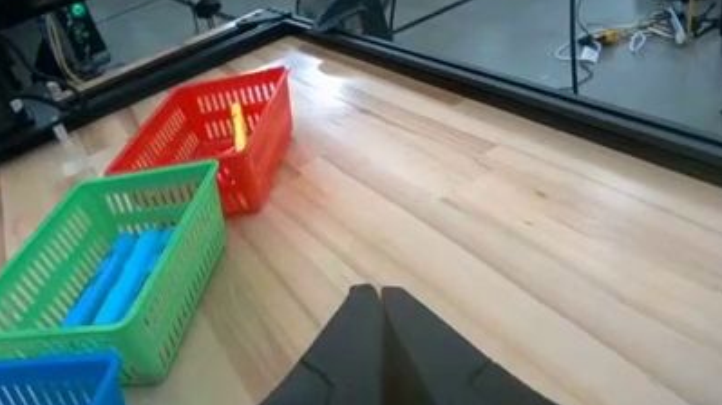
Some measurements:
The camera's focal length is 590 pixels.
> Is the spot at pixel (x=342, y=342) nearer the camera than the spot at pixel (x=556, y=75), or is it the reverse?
The spot at pixel (x=342, y=342)
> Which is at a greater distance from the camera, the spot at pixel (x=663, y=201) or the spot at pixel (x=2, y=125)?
The spot at pixel (x=2, y=125)
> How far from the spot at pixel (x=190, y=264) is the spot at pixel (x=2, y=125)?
44.4 cm
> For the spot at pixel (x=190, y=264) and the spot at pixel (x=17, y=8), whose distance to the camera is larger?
The spot at pixel (x=17, y=8)
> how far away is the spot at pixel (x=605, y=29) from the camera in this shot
261.6 cm
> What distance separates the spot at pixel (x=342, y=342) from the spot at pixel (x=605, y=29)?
285.3 cm
